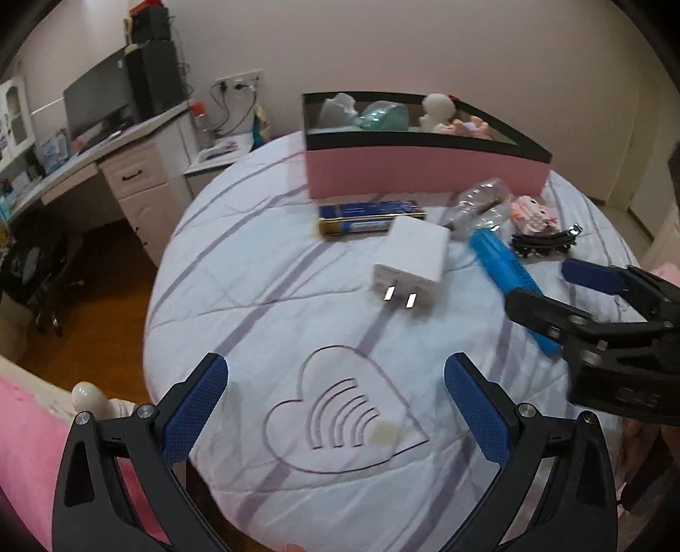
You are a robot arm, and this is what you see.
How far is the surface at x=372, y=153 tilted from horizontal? Roughly 87°
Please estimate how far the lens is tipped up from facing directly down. Roughly 41°
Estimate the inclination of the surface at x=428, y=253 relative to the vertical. Roughly 88°
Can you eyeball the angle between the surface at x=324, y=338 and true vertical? Roughly 90°
